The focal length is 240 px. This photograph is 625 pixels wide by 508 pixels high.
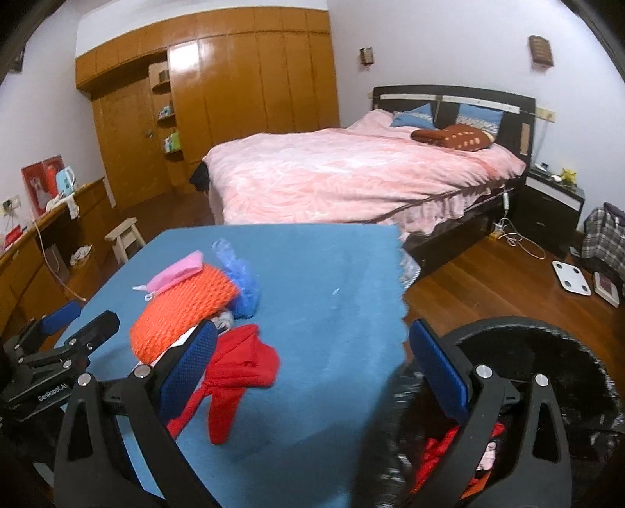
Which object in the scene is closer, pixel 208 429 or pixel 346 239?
pixel 208 429

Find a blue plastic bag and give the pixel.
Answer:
[241, 282]

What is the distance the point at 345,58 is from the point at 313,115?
3.338 feet

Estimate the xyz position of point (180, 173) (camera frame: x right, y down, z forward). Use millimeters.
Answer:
(-1794, -1122, 2730)

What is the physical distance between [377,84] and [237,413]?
3.180 meters

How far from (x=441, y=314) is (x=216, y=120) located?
3.053 m

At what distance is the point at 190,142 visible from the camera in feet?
8.050

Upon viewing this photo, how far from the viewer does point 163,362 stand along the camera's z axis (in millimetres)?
71

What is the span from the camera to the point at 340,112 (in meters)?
3.127

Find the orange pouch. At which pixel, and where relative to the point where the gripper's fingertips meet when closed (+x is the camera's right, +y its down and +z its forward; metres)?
[183, 312], offset (-0.144, 0.024, 0.102)

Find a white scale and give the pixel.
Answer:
(571, 279)

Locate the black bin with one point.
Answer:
(527, 390)

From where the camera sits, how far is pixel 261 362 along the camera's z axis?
226 mm

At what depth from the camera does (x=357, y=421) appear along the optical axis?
0.174 m

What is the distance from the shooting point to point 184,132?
2348mm

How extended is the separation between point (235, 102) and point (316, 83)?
1200 millimetres

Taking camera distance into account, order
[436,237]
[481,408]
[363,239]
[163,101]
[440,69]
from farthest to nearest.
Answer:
[163,101]
[440,69]
[436,237]
[363,239]
[481,408]

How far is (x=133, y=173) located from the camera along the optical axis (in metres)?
2.600

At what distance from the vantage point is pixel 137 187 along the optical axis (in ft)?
8.931

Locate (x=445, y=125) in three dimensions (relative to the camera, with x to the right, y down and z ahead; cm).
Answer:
(119.4, -118.6, 168.3)

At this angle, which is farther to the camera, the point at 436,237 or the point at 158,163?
the point at 158,163
